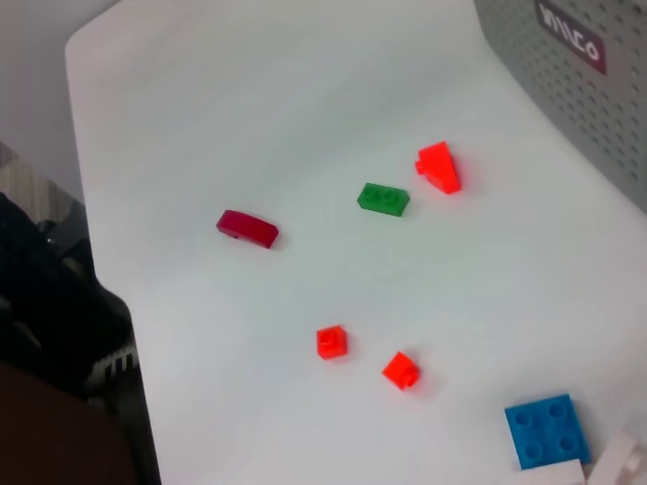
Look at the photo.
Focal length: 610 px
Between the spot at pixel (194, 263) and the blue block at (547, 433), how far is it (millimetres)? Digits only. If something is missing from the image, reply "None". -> 274
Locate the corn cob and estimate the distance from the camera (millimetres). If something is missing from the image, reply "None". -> None
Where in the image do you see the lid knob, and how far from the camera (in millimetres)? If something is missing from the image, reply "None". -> None
